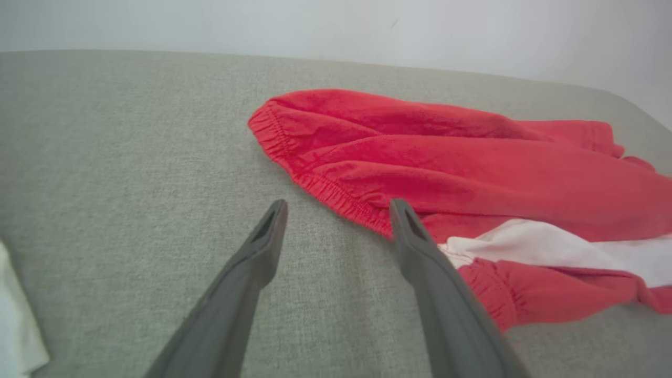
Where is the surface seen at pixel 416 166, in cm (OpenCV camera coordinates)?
(5.5, -2.4, 17.4)

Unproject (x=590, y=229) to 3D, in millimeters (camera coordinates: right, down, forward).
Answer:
(178, 19, 171)

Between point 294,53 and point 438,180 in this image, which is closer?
point 438,180

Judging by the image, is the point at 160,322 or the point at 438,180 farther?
the point at 438,180

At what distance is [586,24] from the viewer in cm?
49.7

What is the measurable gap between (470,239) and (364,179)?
74mm

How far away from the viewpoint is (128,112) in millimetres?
201

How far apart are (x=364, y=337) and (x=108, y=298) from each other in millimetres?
132

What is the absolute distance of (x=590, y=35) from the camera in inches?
20.38

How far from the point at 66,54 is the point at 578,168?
483 millimetres

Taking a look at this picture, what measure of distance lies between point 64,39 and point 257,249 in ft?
1.907

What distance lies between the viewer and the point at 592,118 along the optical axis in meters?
0.343

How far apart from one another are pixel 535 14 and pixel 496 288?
0.620 meters

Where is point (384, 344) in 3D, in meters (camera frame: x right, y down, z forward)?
(0.025, 0.076, 0.134)

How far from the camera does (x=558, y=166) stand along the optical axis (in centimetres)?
17.7

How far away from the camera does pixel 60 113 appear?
0.630 ft

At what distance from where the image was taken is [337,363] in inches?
4.93

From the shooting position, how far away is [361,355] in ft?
0.424

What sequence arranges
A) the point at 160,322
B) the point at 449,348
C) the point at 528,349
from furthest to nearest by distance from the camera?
1. the point at 528,349
2. the point at 160,322
3. the point at 449,348

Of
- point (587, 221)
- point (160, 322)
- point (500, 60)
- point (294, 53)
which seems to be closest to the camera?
point (160, 322)

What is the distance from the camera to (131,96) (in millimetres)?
215

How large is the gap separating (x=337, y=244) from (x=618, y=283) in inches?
6.83
